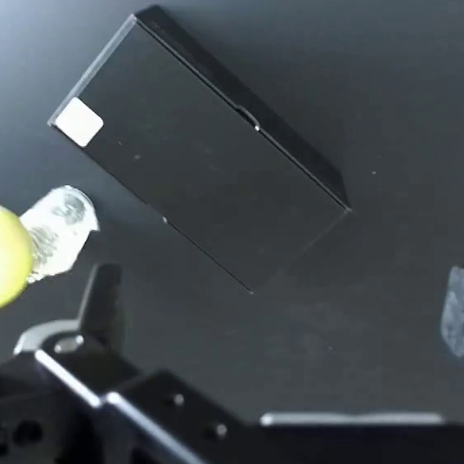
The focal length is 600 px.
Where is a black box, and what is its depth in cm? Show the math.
Pixel: (206, 150)
Edge pixels: (96, 58), (316, 241)
Apparent size = sqrt((316 - 96)**2 + (241 - 58)**2) = 286 px
True size ~ 20.0 cm
Distance = focal length * true size / apparent size = 600 * 20.0 / 286 = 42.0 cm
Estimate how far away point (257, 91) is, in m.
0.473
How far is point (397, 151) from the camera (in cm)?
47.5
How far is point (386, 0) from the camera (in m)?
0.430
